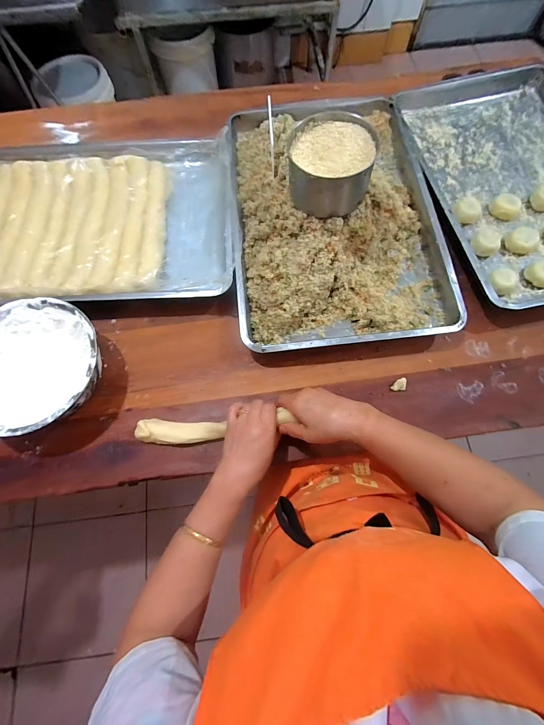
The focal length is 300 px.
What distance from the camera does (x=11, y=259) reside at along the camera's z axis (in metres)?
0.596

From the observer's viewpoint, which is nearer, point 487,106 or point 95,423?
point 95,423

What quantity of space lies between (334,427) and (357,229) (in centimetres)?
35.1

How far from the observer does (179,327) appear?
574 millimetres

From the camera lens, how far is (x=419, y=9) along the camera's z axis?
5.632 ft

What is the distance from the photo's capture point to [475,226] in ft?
2.042

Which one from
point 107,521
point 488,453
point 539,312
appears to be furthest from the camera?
point 488,453

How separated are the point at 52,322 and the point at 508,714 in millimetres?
678

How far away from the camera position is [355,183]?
480 mm

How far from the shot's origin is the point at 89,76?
4.210 ft

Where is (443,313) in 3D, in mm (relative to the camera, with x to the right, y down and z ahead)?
(318, -89, 548)

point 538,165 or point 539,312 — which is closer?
point 539,312

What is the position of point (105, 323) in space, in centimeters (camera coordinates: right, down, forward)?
(-32.3, -7.4, 58.6)

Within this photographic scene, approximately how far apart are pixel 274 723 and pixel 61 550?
1.231 meters

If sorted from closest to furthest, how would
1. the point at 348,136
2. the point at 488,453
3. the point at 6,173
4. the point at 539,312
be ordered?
the point at 348,136, the point at 539,312, the point at 6,173, the point at 488,453

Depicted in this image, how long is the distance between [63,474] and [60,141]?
30.10 inches

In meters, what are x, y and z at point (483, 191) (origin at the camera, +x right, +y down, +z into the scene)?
(0.468, -0.375, 0.662)

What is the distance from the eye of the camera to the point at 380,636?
181 mm

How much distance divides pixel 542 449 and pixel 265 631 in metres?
1.419

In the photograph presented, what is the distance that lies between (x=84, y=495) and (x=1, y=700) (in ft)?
1.977

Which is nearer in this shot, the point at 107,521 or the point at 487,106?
the point at 487,106

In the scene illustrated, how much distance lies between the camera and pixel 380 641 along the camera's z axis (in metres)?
0.178

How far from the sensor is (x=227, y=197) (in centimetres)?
60.5
